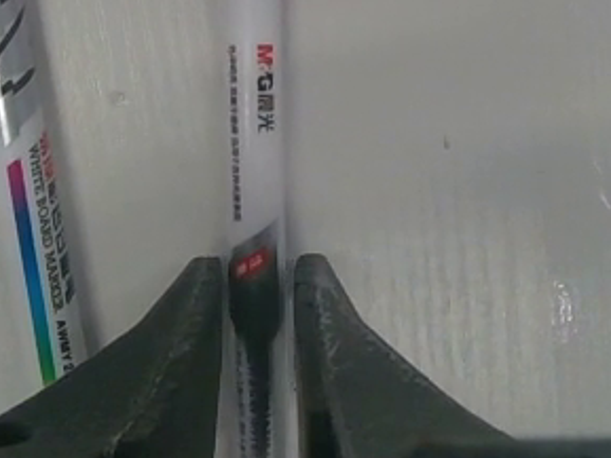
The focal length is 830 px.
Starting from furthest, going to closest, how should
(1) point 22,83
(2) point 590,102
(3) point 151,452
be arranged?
(2) point 590,102 → (1) point 22,83 → (3) point 151,452

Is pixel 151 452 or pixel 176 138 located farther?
pixel 176 138

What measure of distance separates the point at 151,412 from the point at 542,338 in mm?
105

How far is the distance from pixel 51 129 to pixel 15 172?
0.43 inches

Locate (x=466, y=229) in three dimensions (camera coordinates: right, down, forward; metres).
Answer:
(0.031, 0.000, 0.159)

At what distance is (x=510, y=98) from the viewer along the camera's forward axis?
15.4cm

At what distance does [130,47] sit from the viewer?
142 millimetres

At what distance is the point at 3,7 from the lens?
0.131 m

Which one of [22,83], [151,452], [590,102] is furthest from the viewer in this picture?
[590,102]

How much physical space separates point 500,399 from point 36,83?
10.8 centimetres

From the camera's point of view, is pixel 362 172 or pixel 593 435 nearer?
pixel 362 172

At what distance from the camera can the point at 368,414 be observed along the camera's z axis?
0.083 m

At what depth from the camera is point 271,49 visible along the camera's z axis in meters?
0.138

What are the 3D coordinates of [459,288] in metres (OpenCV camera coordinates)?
(0.030, 0.011, 0.162)

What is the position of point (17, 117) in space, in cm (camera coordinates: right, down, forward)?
(-4.8, -1.9, 13.6)

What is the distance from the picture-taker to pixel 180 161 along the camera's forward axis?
14.8cm

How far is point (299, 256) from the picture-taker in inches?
6.13

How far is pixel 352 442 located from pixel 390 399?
0.014m

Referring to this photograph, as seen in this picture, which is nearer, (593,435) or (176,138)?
(176,138)

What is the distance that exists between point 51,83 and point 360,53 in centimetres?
5.5

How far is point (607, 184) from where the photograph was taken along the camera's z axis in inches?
6.32

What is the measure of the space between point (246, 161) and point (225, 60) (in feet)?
0.060

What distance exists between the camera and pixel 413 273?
160mm
